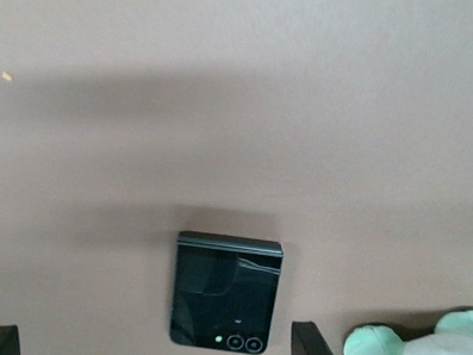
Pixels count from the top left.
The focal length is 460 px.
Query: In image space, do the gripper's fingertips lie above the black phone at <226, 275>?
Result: No.
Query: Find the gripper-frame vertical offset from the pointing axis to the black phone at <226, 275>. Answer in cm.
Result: Move the gripper 3 cm down.
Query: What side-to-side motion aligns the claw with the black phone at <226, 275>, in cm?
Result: Looks like 4 cm right.
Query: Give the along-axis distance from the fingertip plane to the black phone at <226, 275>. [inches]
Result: The black phone at <226, 275>: 5 in.
